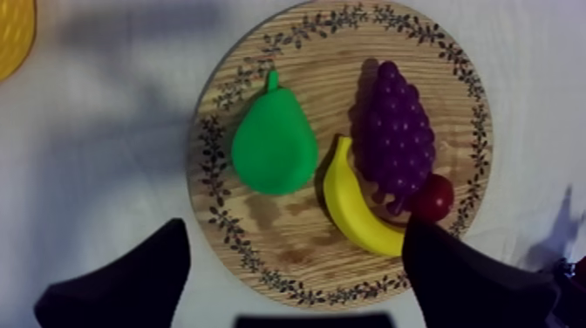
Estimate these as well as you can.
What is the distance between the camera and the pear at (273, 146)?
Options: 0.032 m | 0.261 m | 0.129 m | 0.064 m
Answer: 0.261 m
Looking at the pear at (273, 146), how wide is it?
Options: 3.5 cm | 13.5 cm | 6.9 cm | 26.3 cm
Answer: 6.9 cm
